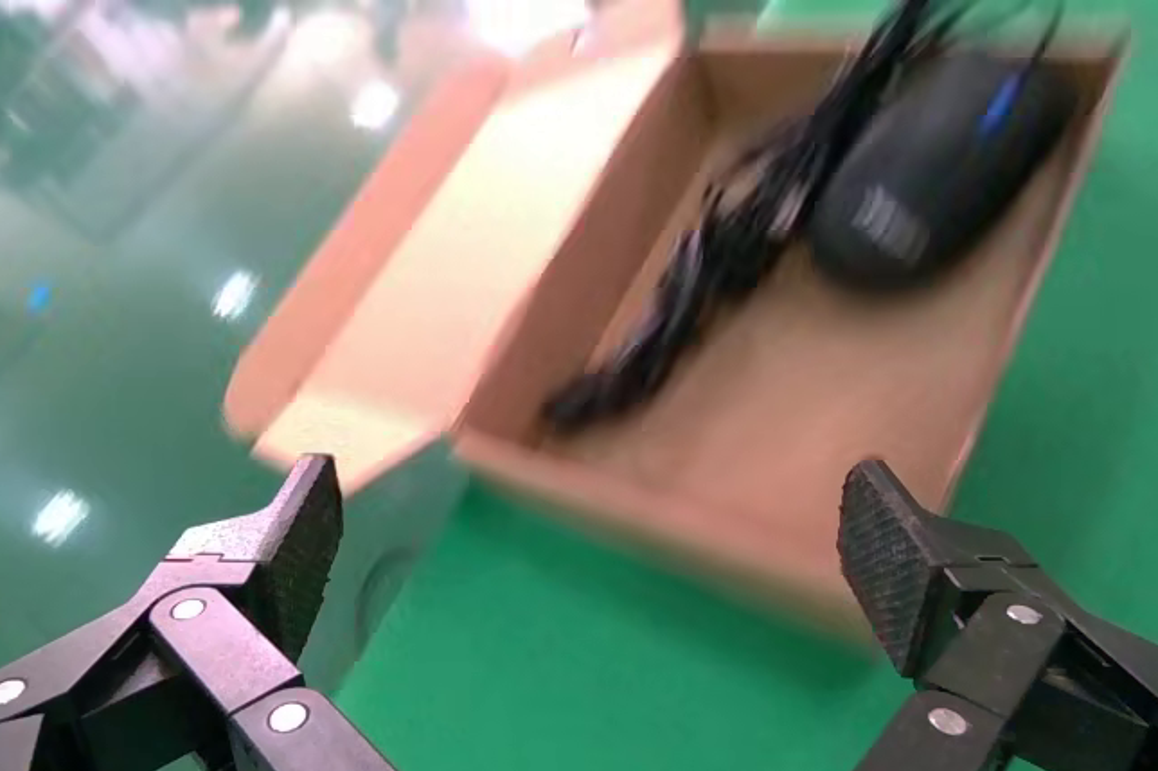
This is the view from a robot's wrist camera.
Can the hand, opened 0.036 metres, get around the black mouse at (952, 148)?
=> no
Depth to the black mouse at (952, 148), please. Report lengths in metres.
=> around 0.300 metres
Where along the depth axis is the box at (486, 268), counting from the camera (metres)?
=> around 0.426 metres
